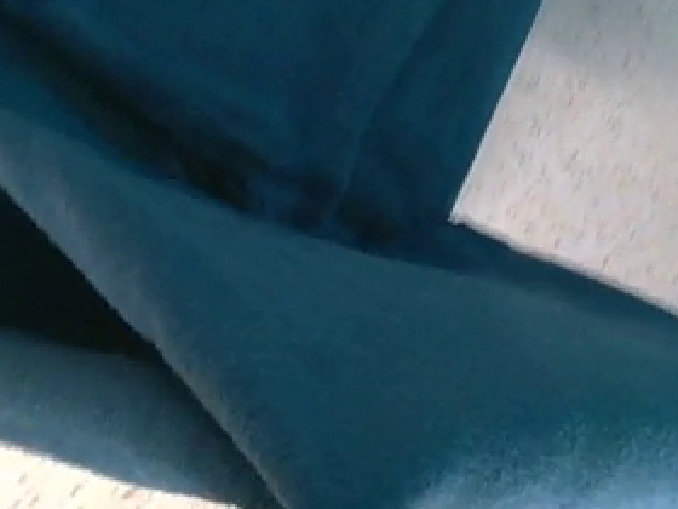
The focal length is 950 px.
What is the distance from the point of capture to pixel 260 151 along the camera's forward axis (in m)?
0.272

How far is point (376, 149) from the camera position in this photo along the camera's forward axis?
309 mm

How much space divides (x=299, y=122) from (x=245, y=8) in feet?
0.127

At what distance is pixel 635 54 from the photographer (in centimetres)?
42.1

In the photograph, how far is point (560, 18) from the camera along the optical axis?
374mm

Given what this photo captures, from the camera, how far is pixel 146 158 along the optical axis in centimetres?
25.2

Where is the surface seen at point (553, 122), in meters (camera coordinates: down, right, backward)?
(-0.056, 0.090, -0.400)

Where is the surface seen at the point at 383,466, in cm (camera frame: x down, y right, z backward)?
(2.3, 0.5, -10.3)

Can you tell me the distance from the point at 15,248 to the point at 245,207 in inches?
2.68

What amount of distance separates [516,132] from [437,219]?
0.075 metres

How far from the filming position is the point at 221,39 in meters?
0.257

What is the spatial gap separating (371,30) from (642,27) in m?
0.179

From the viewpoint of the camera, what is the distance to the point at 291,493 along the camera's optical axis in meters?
0.093

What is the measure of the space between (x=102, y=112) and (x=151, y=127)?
0.016 meters

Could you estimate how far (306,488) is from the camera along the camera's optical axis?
93 millimetres

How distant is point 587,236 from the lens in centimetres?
45.8

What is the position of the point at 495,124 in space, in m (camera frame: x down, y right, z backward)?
(-0.051, 0.062, -0.374)
